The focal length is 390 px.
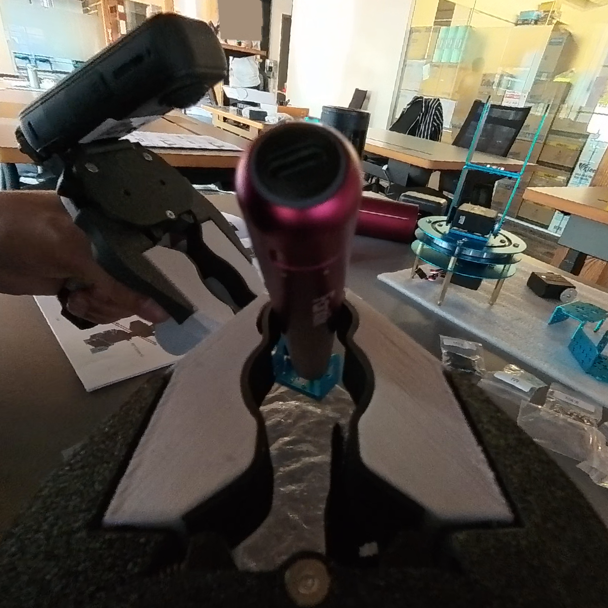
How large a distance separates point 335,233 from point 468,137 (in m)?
2.886

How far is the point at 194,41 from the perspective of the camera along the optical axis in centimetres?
17.7

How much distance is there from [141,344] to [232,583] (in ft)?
0.995

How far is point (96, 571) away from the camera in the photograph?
0.178 feet

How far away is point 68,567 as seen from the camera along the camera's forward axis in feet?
0.179

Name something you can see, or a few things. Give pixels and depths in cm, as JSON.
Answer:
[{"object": "magenta electric screwdriver", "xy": [300, 230], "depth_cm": 6.9}, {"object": "blue round assembly", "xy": [466, 251], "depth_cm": 40.8}, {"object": "bracket", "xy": [310, 379], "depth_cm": 16.4}]

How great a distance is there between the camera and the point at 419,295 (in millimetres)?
458

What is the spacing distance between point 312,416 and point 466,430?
0.669ft

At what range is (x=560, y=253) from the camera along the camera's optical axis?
244.1 cm

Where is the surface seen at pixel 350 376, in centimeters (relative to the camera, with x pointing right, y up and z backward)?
(1.3, -2.0, -10.3)

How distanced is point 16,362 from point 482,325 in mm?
422

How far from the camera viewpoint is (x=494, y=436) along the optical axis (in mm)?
74

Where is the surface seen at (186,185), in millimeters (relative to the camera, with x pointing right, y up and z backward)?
(-75, 74, -259)

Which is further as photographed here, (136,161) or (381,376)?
(136,161)

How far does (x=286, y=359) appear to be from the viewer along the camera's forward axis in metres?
0.234

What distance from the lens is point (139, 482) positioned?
0.220 ft
